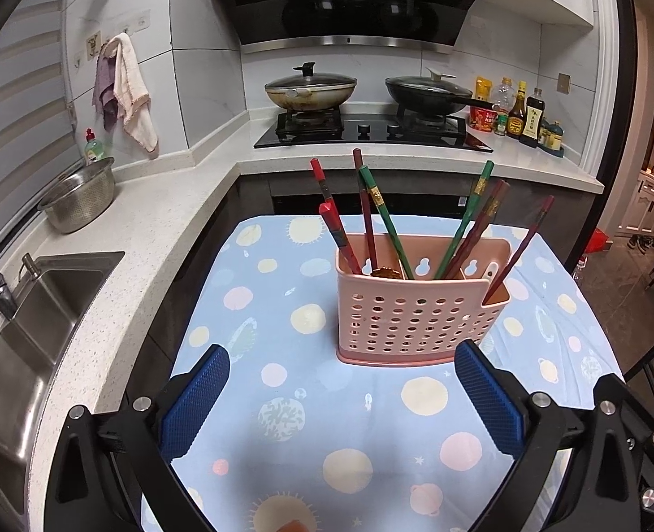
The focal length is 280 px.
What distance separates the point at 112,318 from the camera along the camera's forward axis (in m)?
0.292

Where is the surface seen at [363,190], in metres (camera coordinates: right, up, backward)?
(0.032, 0.068, -0.241)

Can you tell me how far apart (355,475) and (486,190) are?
2.649 ft

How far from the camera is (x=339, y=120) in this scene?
2.812 ft

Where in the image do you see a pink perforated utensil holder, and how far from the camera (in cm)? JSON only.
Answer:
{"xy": [411, 316], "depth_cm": 24.6}

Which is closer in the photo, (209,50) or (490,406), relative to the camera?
(490,406)

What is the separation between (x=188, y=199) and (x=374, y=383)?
1.668 feet

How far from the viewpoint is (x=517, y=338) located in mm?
311

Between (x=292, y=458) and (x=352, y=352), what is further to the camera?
(x=352, y=352)

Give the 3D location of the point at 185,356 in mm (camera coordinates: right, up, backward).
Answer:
(-187, -120, -317)

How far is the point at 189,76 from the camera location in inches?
22.63

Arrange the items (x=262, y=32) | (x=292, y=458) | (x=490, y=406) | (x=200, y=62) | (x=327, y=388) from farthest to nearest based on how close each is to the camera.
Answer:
(x=262, y=32), (x=200, y=62), (x=327, y=388), (x=292, y=458), (x=490, y=406)

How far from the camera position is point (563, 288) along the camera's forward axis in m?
0.372

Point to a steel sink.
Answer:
(30, 312)

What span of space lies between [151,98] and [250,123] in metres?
0.552

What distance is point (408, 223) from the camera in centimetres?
48.1

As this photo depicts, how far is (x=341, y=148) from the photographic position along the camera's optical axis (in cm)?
71.0

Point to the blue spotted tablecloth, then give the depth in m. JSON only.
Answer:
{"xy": [294, 330], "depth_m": 0.348}

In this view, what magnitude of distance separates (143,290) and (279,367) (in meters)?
0.224

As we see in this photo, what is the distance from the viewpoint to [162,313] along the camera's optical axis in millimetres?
387
